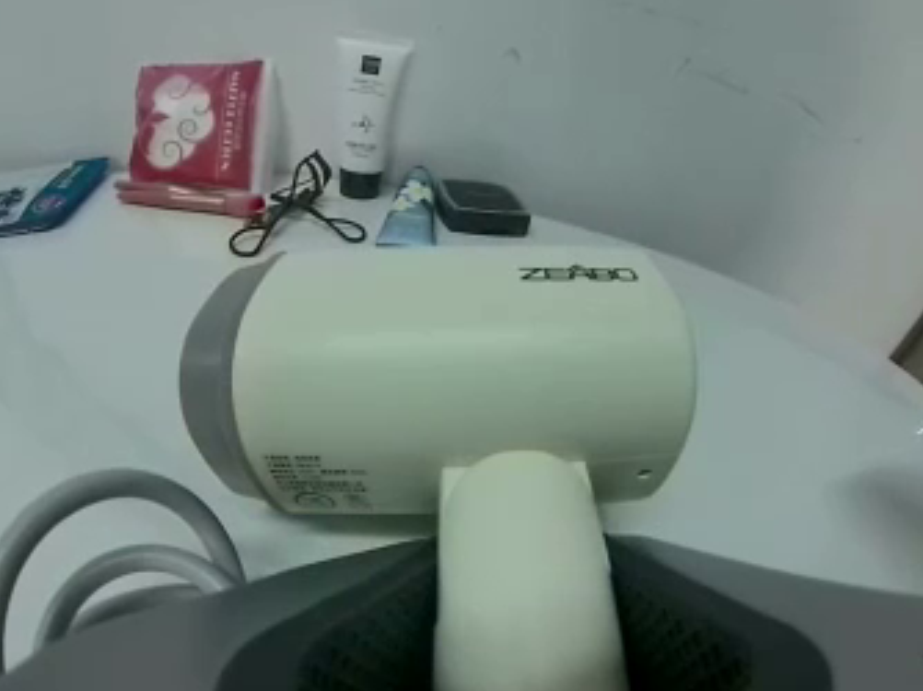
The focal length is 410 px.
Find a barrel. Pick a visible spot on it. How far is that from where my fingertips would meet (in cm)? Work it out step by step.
Where the fingertips would meet: at (537, 529), depth ≈ 11.0 cm
Barrel: at (454, 388), depth ≈ 9.1 cm
Ahead = object depth − fingertip depth = 9.1 − 11.0 = -1.9 cm
Right of the fingertips ≈ -2.0 cm
Down from the fingertips ≈ -4.2 cm
Distance = √(ahead² + right² + down²) = √((-1.9)² + (-2.0)² + (-4.2)²) = 5.0 cm
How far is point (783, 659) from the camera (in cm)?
4.1
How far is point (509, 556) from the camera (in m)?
0.077
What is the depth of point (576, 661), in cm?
6.5
